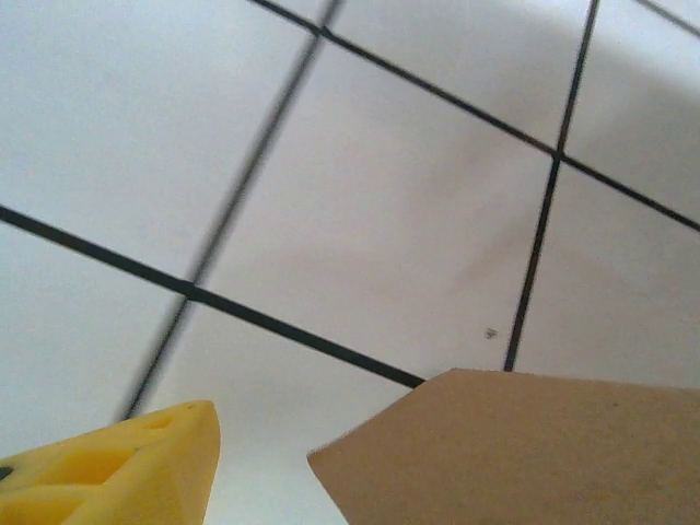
Say the depth of pixel (364, 317).
(A) 9.3 cm
(B) 13.1 cm
(C) 18.6 cm
(D) 26.3 cm
Answer: (B)
Checking: how far is pixel (315, 475) from my camera right now?
(A) 2.4 cm
(B) 11.6 cm
(C) 5.3 cm
Answer: (B)
Distance from pixel (216, 218) to pixel (588, 137)?
(A) 5.6 cm
(B) 9.1 cm
(C) 14.6 cm
Answer: (C)
Report the depth value at pixel (627, 78).
(A) 12.5 cm
(B) 18.3 cm
Answer: (B)
whether pixel (189, 406) is farther from the viewer than pixel (588, 137)
(A) No
(B) Yes
Answer: (A)
how far is pixel (418, 27) from pixel (189, 406) in real life
(A) 3.8 cm
(B) 15.2 cm
(C) 7.6 cm
(D) 1.9 cm
Answer: (B)
If I'm looking through this camera, how far away is pixel (216, 218)?
(A) 12.8 cm
(B) 5.8 cm
Answer: (A)
How far does the camera sit from pixel (418, 27)?
(A) 10.7 cm
(B) 16.2 cm
(C) 24.6 cm
(D) 7.1 cm
Answer: (B)
